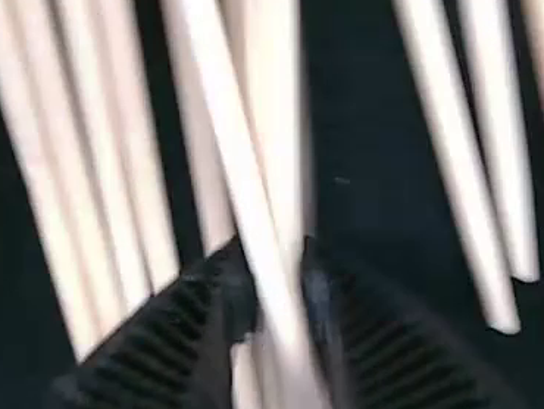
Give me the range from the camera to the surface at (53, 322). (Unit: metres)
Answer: Around 0.143 m.
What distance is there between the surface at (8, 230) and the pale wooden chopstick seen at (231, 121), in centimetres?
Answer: Just about 5.1 cm.
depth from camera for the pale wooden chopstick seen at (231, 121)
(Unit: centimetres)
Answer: It's about 11.9 cm away.
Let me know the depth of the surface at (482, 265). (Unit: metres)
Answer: Depth: 0.140 m.
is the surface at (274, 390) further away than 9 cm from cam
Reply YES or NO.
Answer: YES
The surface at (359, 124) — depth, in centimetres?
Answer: Maybe 13.1 cm.
